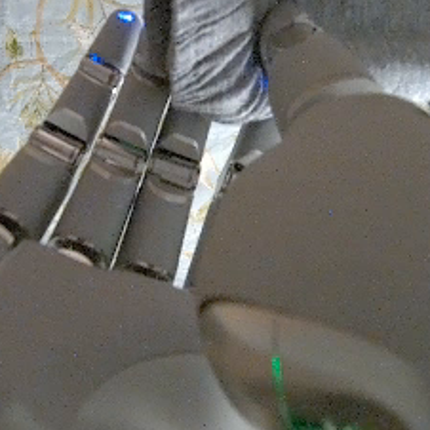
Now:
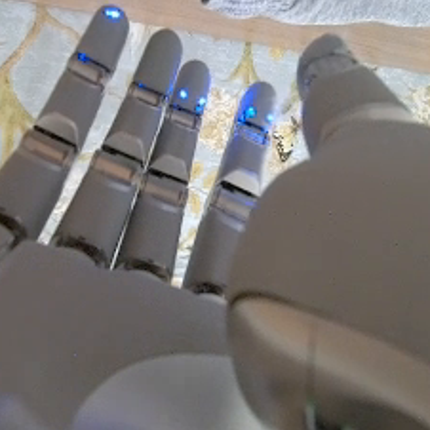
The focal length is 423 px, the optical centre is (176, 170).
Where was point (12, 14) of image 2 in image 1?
out of view
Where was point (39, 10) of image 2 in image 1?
out of view
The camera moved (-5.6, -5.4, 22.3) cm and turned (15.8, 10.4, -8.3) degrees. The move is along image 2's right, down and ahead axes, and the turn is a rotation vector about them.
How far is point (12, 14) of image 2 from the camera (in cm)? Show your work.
Same point in image 1: out of view, so can't triangulate
Depth by eye ~ 44.2 cm
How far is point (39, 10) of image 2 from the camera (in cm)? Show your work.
Same point in image 1: out of view, so can't triangulate
Depth by eye ~ 45.0 cm
